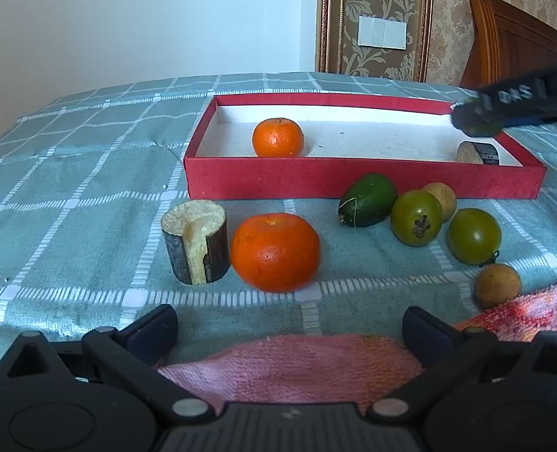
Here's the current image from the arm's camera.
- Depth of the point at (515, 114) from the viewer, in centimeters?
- 13.7 cm.
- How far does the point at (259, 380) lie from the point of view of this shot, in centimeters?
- 11.5 cm.
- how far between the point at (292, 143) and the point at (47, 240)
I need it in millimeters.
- 202 mm.
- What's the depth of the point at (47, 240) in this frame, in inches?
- 7.9 in.
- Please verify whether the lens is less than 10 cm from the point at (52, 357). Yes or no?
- Yes.
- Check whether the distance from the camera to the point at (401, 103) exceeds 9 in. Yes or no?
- Yes.
